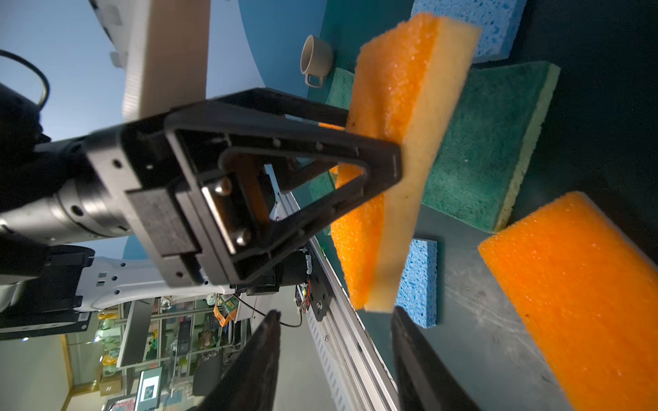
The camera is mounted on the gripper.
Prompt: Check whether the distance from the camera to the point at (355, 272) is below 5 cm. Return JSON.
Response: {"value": false}

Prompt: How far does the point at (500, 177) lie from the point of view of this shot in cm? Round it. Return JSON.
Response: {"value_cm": 17}

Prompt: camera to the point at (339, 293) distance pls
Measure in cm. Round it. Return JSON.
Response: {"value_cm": 38}

